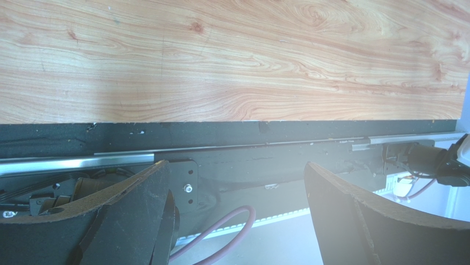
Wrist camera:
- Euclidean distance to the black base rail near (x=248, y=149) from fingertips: 20 cm.
